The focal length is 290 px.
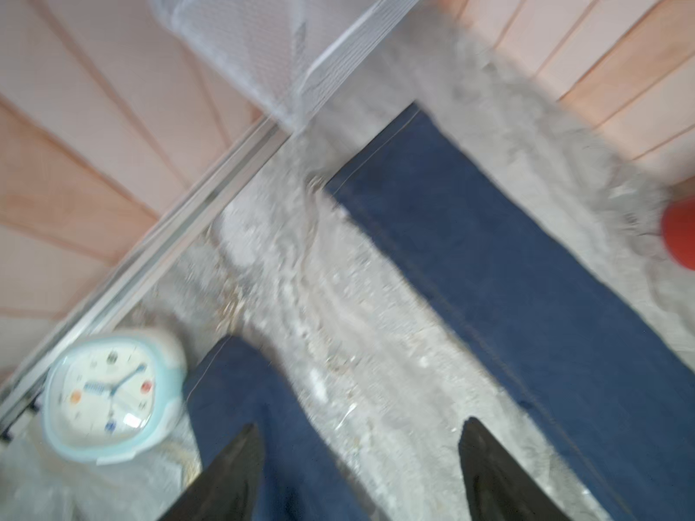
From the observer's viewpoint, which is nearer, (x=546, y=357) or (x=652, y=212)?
(x=546, y=357)

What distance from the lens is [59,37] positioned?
192 mm

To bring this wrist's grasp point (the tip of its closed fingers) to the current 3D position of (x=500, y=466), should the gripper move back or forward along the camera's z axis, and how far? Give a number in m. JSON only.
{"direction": "back", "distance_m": 0.024}

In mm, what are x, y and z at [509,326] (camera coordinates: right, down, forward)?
(184, 70, 321)

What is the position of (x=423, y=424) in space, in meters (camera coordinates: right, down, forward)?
(0.078, 0.159, 0.293)

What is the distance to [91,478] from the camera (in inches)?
10.26

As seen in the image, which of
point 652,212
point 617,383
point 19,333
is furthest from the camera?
point 652,212

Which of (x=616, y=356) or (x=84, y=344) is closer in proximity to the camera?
(x=84, y=344)

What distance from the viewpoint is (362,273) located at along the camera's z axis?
322 mm

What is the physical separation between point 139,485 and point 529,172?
0.525m

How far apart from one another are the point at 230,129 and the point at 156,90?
0.352ft

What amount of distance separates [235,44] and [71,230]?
0.218 metres

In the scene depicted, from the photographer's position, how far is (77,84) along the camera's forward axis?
21.4cm

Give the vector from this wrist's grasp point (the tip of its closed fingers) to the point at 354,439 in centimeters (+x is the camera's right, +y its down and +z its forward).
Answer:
(0.4, 11.3, 19.3)

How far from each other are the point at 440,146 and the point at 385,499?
1.211 feet

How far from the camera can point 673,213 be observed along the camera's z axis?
1.178ft

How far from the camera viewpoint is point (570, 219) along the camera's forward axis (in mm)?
361

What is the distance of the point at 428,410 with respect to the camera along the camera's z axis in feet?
0.974

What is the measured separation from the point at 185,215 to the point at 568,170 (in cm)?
49.3

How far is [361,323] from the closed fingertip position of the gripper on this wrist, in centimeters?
21.8

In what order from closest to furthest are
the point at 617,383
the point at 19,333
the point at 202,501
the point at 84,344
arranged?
1. the point at 202,501
2. the point at 84,344
3. the point at 19,333
4. the point at 617,383

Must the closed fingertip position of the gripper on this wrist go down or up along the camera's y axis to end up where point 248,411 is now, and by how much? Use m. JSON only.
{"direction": "down", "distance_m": 0.082}

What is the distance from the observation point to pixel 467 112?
0.380 m

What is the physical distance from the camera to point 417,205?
1.125 ft

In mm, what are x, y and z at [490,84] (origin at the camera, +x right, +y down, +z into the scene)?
(194, -222, 393)

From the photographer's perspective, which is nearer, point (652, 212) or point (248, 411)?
point (248, 411)

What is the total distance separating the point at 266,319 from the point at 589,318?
0.374 meters
